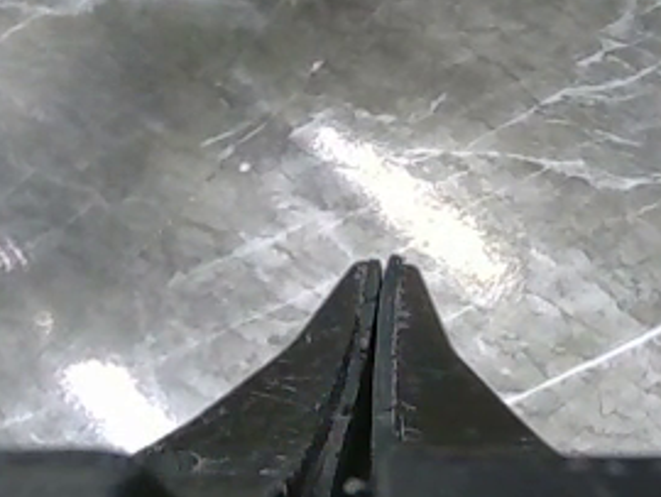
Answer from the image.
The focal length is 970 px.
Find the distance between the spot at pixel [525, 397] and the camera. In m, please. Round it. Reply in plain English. The camera sees the spot at pixel [525, 397] at a depth of 0.38 meters.
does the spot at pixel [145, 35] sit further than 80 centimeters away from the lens no
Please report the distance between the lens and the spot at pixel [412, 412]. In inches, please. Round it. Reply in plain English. Looking through the camera, the spot at pixel [412, 412] is about 3 inches away.
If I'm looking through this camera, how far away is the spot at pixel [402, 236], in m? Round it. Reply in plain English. In this image, the depth of the spot at pixel [402, 236] is roughly 0.41 meters.
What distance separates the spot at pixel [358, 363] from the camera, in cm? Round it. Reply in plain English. In this image, the depth of the spot at pixel [358, 363] is roughly 10 centimeters.
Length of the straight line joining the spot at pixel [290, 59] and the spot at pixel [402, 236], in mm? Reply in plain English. The segment joining the spot at pixel [290, 59] and the spot at pixel [402, 236] has a length of 99 millimeters.
